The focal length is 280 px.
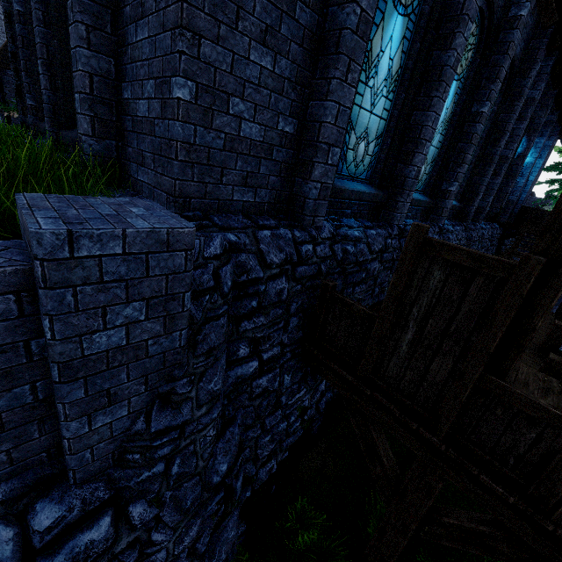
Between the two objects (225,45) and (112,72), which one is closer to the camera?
(225,45)

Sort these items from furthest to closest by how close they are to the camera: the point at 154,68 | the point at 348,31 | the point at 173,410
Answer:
the point at 348,31, the point at 154,68, the point at 173,410

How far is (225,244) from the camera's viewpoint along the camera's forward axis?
3119 mm

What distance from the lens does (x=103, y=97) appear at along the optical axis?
3719mm

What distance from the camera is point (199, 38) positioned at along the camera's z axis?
266 centimetres

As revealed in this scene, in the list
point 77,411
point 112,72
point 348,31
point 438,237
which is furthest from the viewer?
point 438,237

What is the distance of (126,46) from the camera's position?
3.44 m

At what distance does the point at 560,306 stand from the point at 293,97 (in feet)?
47.7

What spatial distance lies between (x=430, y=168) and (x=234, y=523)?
8.67 metres

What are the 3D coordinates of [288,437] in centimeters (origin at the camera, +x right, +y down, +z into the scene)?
(13, 274, 492)

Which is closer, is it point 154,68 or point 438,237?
point 154,68

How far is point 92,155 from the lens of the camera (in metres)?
3.89

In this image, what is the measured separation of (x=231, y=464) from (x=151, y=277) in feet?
8.80

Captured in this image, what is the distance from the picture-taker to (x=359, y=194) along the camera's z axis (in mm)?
5246

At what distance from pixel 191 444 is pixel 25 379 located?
161 centimetres

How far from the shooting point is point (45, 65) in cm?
527

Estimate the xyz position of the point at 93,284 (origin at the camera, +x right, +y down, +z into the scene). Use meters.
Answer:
(-1.24, 0.03, 1.86)

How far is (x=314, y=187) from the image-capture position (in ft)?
12.9

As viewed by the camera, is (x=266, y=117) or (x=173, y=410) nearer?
(x=173, y=410)

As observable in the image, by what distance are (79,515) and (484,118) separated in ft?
34.6

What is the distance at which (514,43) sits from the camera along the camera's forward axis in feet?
21.8

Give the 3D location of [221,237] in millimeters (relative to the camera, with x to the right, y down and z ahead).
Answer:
(-667, -489, 3160)

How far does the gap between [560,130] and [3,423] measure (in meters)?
24.5
